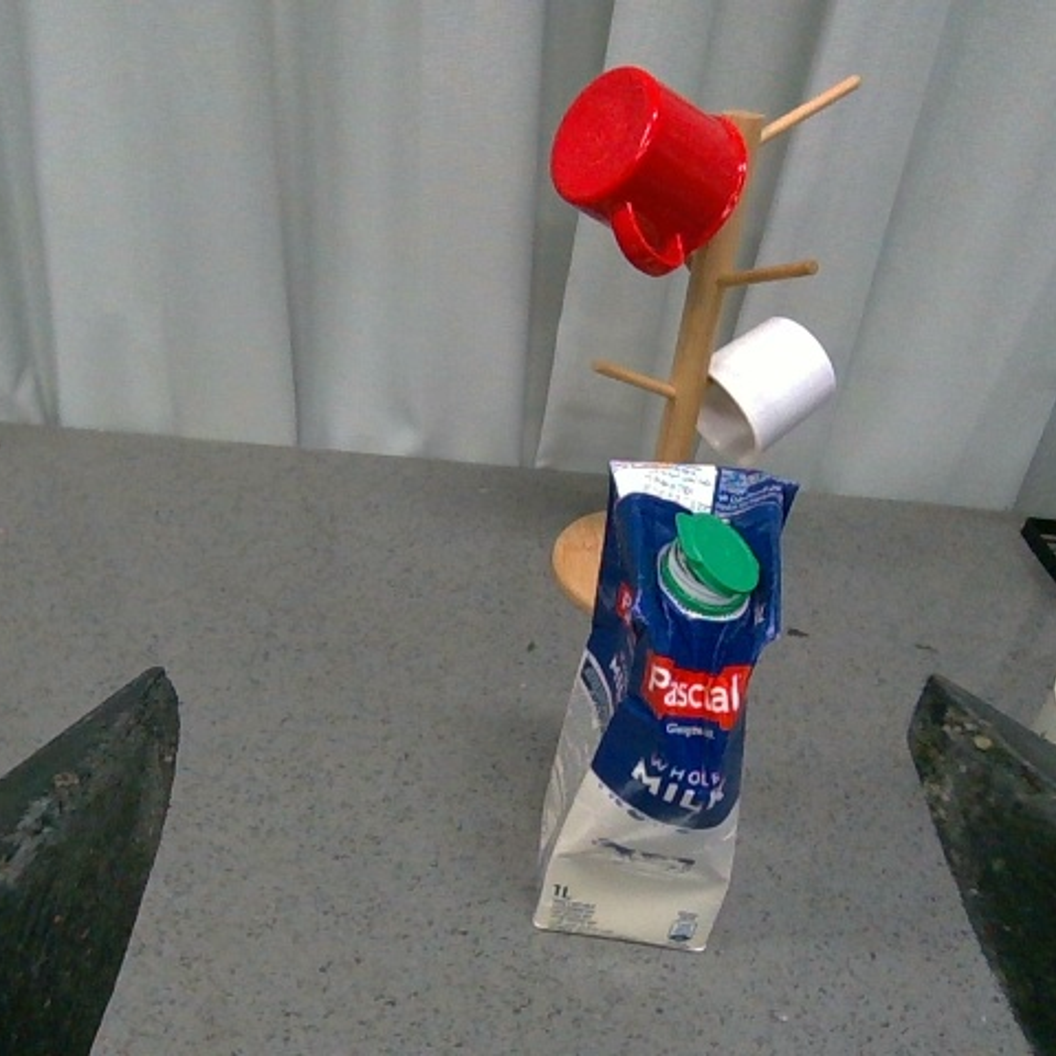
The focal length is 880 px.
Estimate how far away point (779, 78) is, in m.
0.564
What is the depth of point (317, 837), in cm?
41.1
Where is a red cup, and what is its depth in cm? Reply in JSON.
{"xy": [645, 163], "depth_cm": 39.4}
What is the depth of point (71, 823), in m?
0.077
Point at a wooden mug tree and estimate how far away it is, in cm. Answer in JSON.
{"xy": [577, 551], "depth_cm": 60.3}
